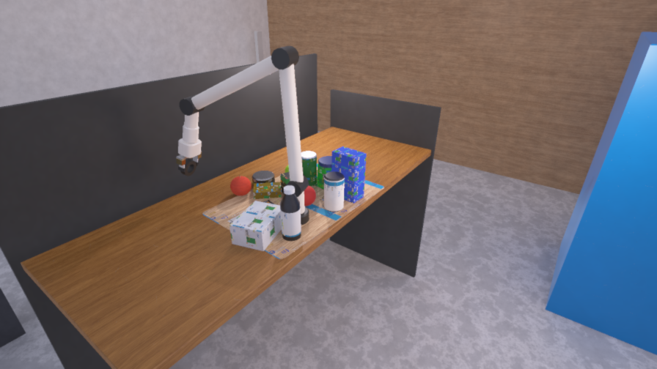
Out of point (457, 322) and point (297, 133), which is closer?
point (297, 133)

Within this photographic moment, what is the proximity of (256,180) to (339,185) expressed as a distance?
1.172 feet

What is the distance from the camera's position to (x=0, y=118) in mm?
924

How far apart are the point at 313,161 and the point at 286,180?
0.13 meters

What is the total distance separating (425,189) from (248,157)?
0.89 metres

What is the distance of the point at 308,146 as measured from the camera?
67.55 inches

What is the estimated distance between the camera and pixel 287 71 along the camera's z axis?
910 mm

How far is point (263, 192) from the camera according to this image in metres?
1.25

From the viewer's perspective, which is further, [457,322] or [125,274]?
[457,322]

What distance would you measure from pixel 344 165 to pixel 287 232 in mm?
316

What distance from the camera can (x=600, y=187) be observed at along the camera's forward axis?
148.0cm

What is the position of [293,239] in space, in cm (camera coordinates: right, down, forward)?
(-10.2, 16.2, 103.7)

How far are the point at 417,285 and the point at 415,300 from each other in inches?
4.74

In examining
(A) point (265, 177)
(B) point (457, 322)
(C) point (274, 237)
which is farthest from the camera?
(B) point (457, 322)

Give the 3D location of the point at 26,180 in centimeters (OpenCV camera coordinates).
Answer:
(-85.8, -1.1, 100.7)

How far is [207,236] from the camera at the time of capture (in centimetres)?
105.6

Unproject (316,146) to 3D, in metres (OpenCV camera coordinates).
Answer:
(-0.058, -0.182, 1.708)

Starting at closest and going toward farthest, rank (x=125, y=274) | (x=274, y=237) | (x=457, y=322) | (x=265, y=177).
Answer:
(x=125, y=274) → (x=274, y=237) → (x=265, y=177) → (x=457, y=322)

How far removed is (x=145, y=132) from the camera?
4.092 feet

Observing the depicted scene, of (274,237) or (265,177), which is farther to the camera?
(265,177)

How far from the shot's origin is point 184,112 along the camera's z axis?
1092 mm

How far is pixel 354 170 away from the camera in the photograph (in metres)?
1.17

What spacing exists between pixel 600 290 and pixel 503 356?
1.808 feet
